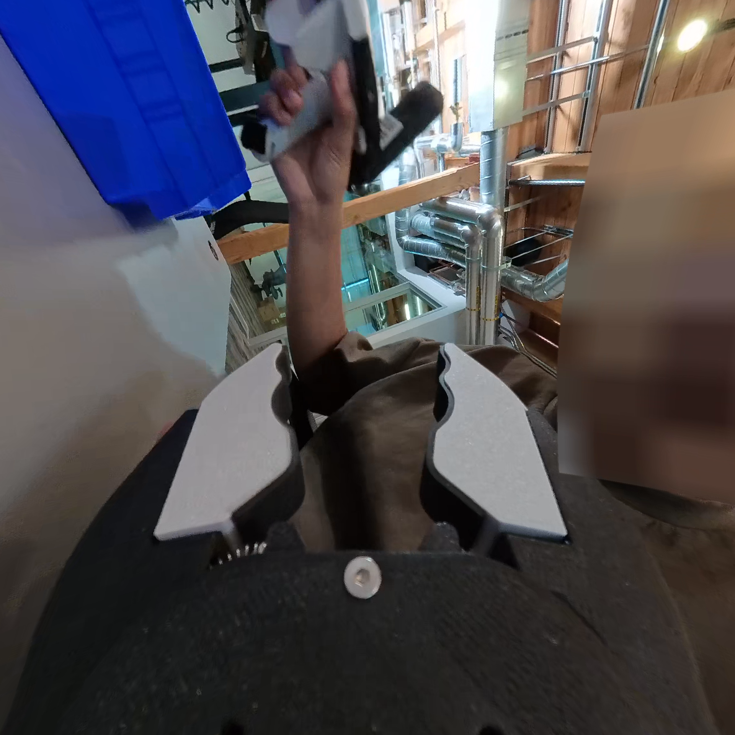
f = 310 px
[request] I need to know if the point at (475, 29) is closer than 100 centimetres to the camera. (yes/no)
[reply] no
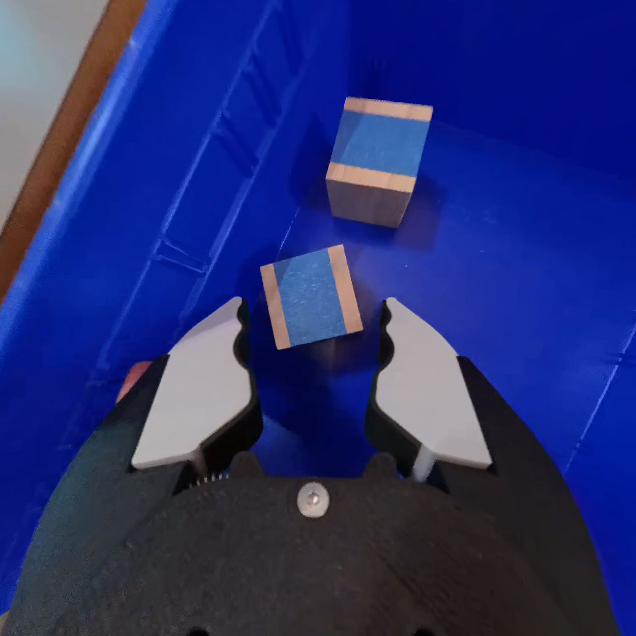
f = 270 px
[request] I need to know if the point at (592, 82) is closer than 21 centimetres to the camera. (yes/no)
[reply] yes
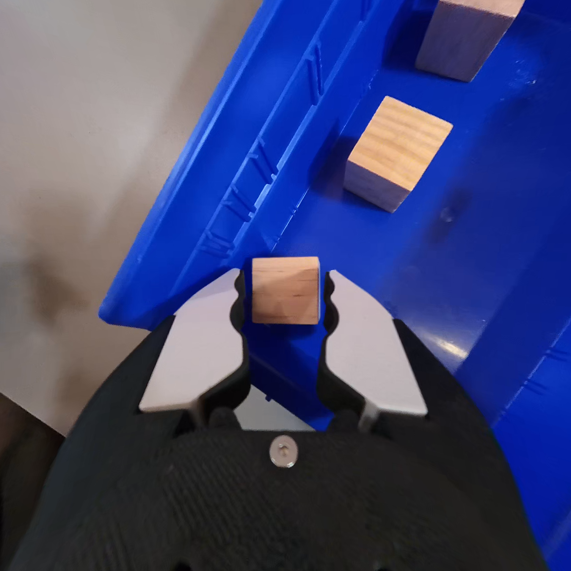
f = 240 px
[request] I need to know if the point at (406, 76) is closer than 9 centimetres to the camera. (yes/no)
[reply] no
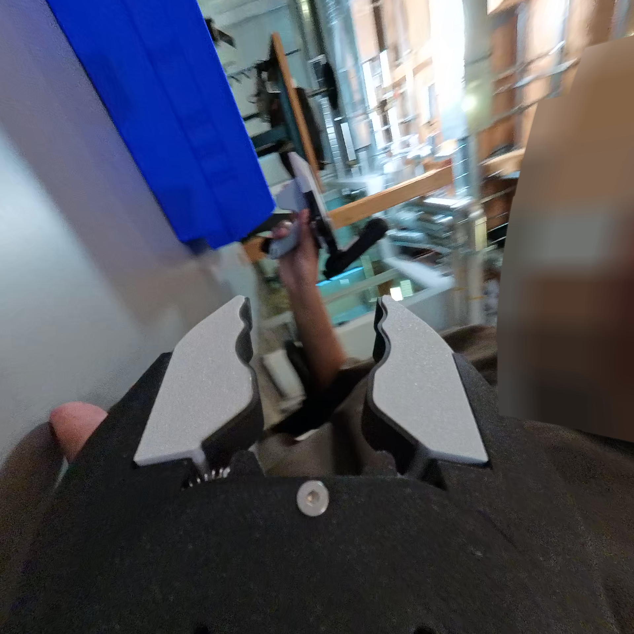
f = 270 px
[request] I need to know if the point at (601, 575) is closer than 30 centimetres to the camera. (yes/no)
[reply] yes
